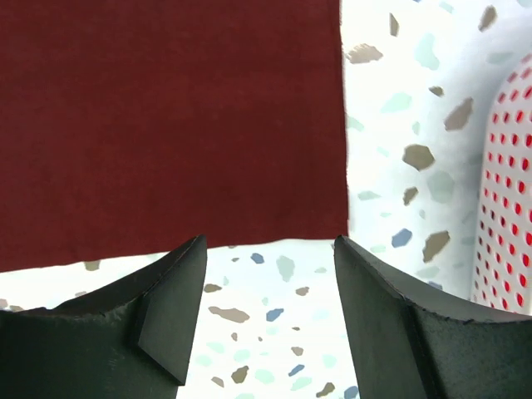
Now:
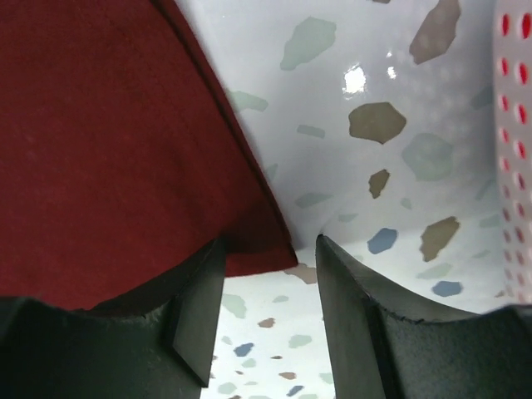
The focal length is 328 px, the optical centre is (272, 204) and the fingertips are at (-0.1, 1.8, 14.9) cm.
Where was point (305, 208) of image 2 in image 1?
[362, 200]
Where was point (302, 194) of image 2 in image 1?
[363, 190]
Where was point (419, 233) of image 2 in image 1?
[425, 238]
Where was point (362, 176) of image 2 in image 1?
[401, 188]
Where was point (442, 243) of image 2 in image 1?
[437, 249]
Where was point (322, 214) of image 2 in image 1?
[371, 207]
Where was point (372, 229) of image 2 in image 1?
[398, 227]
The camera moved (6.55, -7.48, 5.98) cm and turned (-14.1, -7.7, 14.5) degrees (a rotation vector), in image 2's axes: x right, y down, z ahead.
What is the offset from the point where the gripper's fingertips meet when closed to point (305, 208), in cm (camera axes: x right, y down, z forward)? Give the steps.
Match in image 1: (362, 200)
Lens distortion: small
Without the rotation = (362, 200) rotated by (14.1, 7.7, -14.5) degrees = (401, 85)
Shift in y = 85 - 208 = -123 px
Pixels from centre = 85 - 204 = -119 px
Depth = (focal length × move down - pixels from centre × move ahead) / shift = (328 × (-7.48) - (-119) × 5.98) / (-123) = (-2453.44 - (-711.62)) / (-123) = -1741.82 / (-123) = 14.2 cm
Right of the camera = (x - centre x) × depth / focal length = (305 - 272) × 14.2 / 328 = 1.4 cm
Down from the camera = (y - centre y) × depth / focal length = (208 - 204) × 14.2 / 328 = 0.2 cm
From the fingertips = (right, down, depth) - fingertips = (1.4, 0.2, 14.2) - (-0.1, 1.8, 14.9) = (1.5, -1.6, -0.7) cm
Is that point where the fingertips would close? maybe
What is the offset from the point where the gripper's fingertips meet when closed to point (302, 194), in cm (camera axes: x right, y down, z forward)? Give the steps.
Match in image 1: (363, 190)
Lens distortion: small
Without the rotation = (363, 190) rotated by (14.1, 7.7, -14.5) degrees = (401, 73)
Shift in y = 73 - 194 = -121 px
Pixels from centre = 73 - 204 = -131 px
Depth = (focal length × move down - pixels from centre × move ahead) / shift = (328 × (-7.48) - (-131) × 5.98) / (-121) = (-2453.44 - (-783.38)) / (-121) = -1670.06 / (-121) = 13.8 cm
Right of the camera = (x - centre x) × depth / focal length = (302 - 272) × 13.8 / 328 = 1.3 cm
Down from the camera = (y - centre y) × depth / focal length = (194 - 204) × 13.8 / 328 = -0.4 cm
From the fingertips = (right, down, depth) - fingertips = (1.3, -0.4, 13.8) - (-0.1, 1.8, 14.9) = (1.4, -2.2, -1.1) cm
Is that point where the fingertips would close? no
